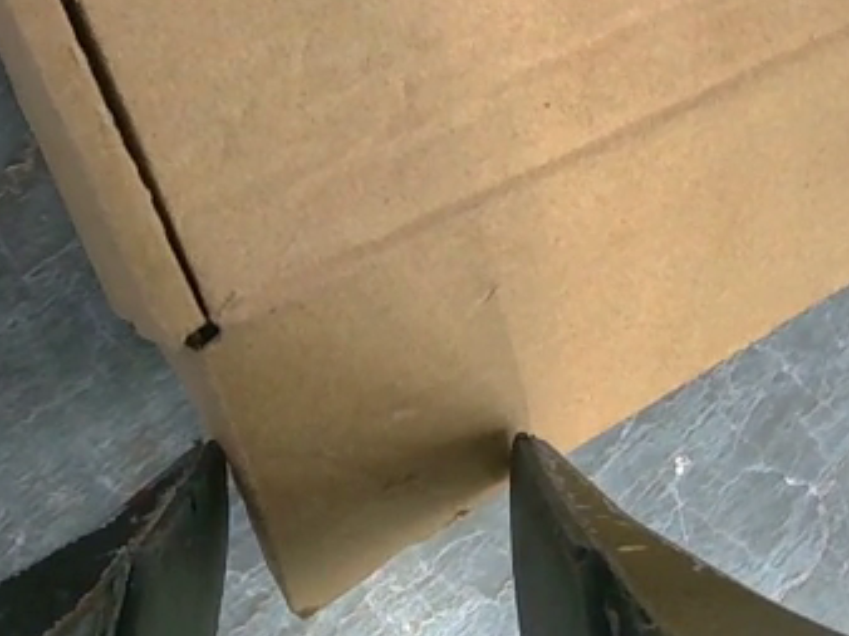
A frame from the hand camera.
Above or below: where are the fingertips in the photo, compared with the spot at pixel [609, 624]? above
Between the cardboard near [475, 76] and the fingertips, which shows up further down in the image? the fingertips
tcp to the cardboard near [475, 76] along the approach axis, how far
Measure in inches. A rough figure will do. 1
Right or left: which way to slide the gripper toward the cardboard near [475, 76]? right
